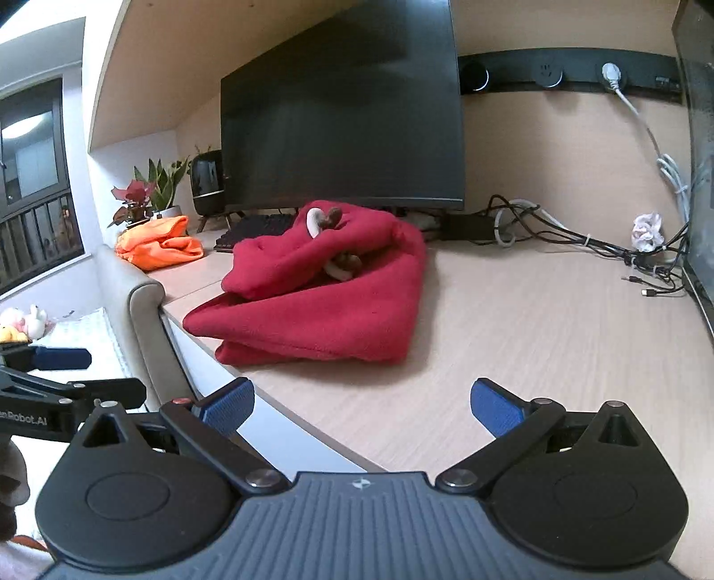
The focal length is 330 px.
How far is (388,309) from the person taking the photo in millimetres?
303

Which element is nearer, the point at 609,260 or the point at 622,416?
the point at 622,416

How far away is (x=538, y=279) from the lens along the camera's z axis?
0.433 metres

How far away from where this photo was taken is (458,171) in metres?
0.453

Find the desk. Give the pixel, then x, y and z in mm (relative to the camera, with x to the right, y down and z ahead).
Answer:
(536, 321), at (190, 14, 335)

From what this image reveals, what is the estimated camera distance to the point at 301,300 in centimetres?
30.6

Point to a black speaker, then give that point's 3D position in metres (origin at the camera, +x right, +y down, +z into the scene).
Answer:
(208,181), at (-0.588, -0.476, 1.076)

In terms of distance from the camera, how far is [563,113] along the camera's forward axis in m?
0.440

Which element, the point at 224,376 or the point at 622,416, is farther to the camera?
the point at 224,376

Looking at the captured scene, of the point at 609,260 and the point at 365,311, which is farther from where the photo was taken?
the point at 609,260

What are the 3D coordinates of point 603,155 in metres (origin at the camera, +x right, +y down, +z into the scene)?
(0.418, -0.268, 0.426)

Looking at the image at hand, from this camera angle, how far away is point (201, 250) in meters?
0.772

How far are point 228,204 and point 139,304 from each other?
528mm

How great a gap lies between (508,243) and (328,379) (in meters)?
0.442

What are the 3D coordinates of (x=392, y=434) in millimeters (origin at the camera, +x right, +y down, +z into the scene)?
(19, 92, 230)

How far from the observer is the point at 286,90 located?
2.005 ft

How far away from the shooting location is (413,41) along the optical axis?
1.322 ft

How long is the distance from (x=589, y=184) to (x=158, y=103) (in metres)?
1.510

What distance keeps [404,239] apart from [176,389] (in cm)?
50.3
